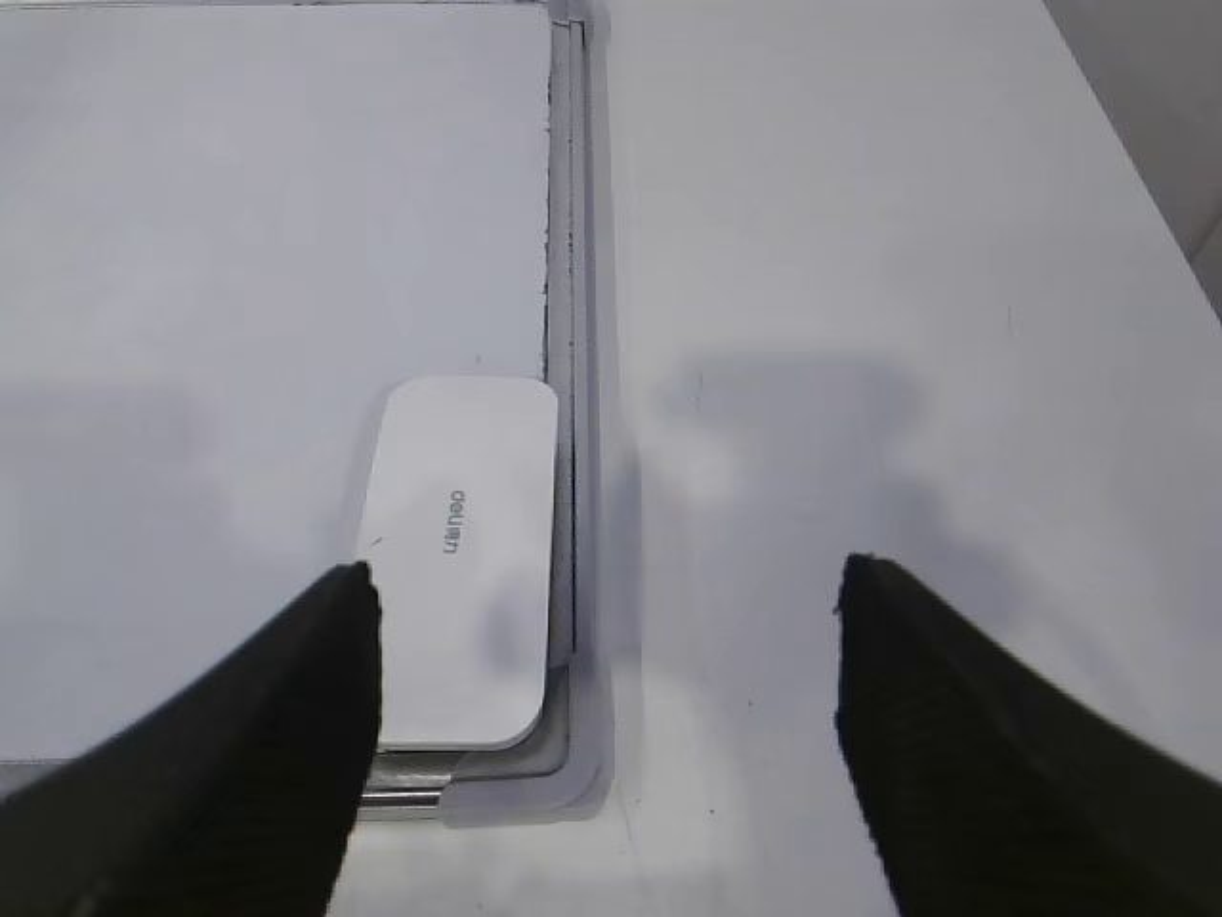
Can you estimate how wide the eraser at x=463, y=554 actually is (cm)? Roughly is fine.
6

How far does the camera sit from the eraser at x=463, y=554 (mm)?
287

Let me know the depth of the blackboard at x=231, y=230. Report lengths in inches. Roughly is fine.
17

